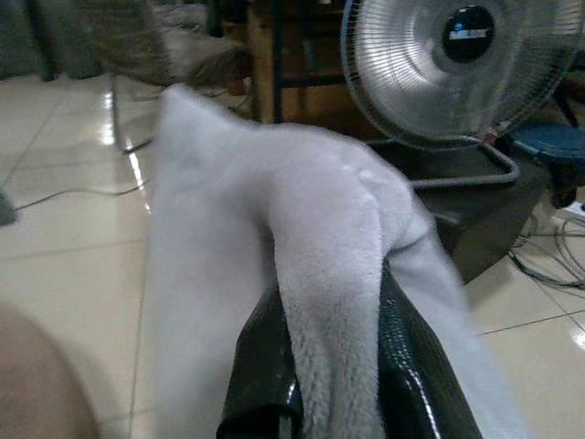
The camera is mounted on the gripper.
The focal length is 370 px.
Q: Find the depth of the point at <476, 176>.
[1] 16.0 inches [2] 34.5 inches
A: 2
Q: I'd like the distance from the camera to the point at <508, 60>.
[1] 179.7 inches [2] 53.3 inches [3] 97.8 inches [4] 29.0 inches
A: 4
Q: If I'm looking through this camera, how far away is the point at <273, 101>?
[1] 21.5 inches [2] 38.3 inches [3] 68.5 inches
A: 2
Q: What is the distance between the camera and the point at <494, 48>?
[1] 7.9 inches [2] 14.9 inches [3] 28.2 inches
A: 3
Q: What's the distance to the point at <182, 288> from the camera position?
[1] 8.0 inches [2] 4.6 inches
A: 2
